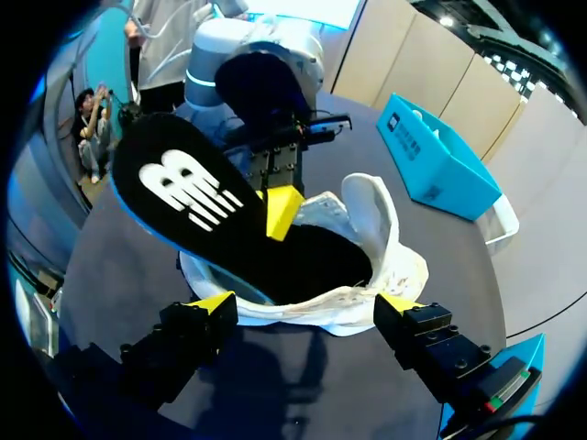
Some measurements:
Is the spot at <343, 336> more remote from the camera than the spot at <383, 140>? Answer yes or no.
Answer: no
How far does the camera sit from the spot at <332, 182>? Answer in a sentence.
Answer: That's 34.4 cm.
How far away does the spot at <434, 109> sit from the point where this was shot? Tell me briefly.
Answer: Somewhere near 163.3 cm.
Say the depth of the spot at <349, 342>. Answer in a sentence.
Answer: It's 19.8 cm away.
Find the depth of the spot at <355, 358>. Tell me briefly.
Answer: Somewhere near 18.7 cm.
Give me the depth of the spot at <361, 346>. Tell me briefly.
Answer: Depth: 19.7 cm.
